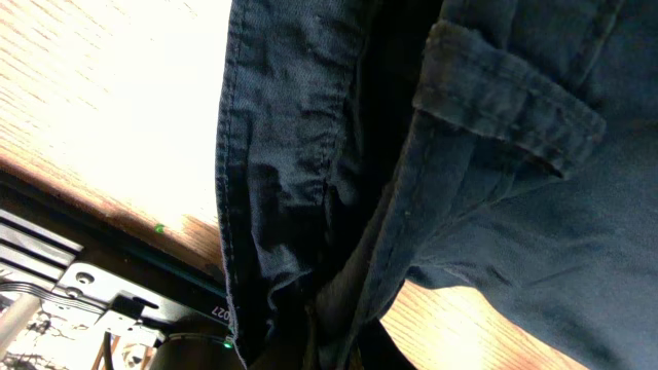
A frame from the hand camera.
1. In this picture, how far from the camera is the spot at [211, 63] (mm)? No need to be exact. Tell me briefly.
133 mm.
2. Please report the distance between the lens and the spot at [82, 261]. Report lengths in mm. No need to be exact. Tell me briefly.
The depth is 174 mm.
3. For the log: distance between the spot at [82, 261] and the spot at [602, 145] (mm)? No need to be exact. Tell me briefly.
Looks like 258 mm.
4. Tell me how far it is between the spot at [23, 112] and the spot at [206, 226]. Report lengths in mm. No need to be exact. Tell me briefly.
Straight line: 98 mm.
5. What is the distance between the camera and the spot at [602, 145] (mm)? No need to be exact. Tell me briefly.
Depth: 144 mm.
6. Let me know the depth of the spot at [23, 153]. Report lengths in mm. No need to be exact. Tell me briefly.
Roughly 165 mm.
7. camera to the spot at [23, 112] distance pls
Report lengths in mm. No need to be exact. Tell me briefly.
150 mm.
8. Which is farther out, the spot at [352, 295] or the spot at [206, 226]? Tell me briefly.
That's the spot at [206, 226].
